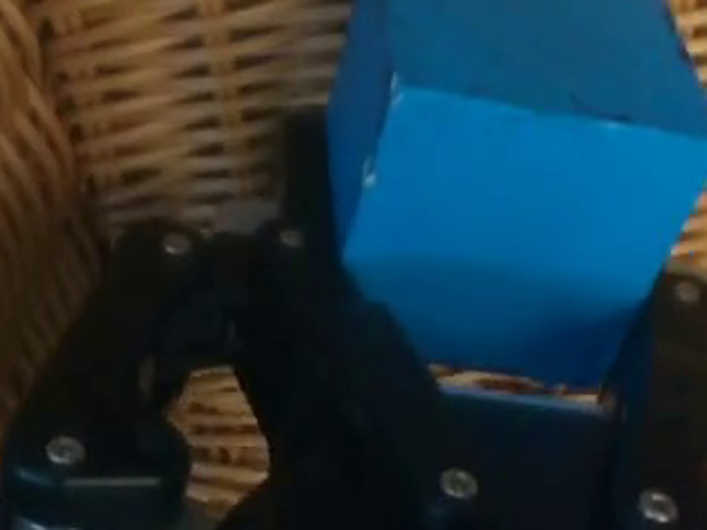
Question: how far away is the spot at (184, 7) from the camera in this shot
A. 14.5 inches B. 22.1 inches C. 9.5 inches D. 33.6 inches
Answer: C.

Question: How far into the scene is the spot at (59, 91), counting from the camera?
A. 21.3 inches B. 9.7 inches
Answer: B.

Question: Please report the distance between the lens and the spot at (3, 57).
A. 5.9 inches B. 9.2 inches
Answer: B.

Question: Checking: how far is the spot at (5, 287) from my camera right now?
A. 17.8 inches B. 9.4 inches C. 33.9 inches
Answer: B.

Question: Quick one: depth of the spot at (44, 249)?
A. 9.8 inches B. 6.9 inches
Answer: A.

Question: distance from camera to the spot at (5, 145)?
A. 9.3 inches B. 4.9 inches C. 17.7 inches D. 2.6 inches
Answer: A.

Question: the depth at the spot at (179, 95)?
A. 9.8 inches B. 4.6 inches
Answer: A.

